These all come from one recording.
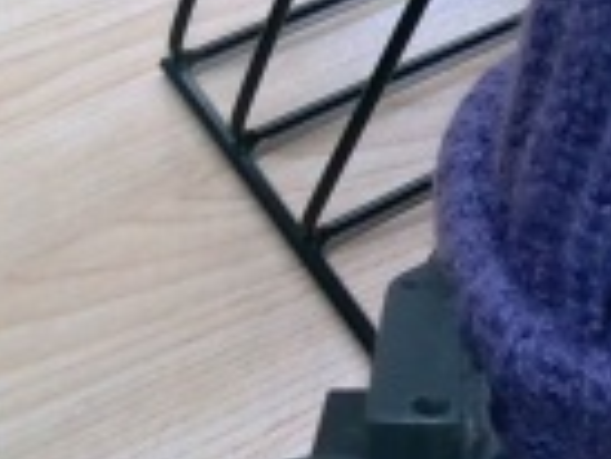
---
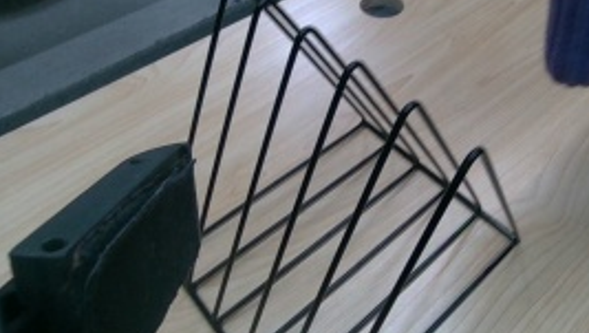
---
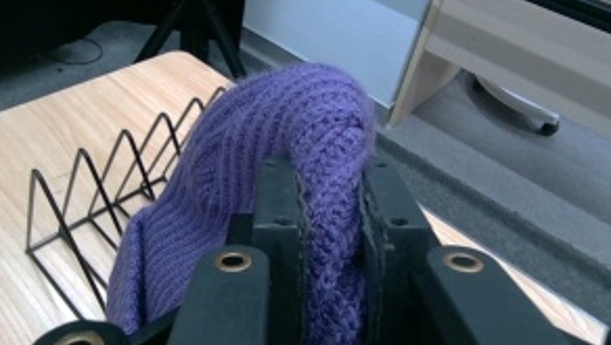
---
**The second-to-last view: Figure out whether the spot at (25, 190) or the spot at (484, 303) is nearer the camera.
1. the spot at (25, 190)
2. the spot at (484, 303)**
2

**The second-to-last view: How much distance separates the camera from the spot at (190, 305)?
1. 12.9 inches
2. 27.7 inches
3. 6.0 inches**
1

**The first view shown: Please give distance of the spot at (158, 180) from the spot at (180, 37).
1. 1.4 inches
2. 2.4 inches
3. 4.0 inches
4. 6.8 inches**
1

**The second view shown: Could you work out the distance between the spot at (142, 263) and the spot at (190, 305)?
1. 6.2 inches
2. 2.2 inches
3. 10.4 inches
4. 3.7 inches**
3

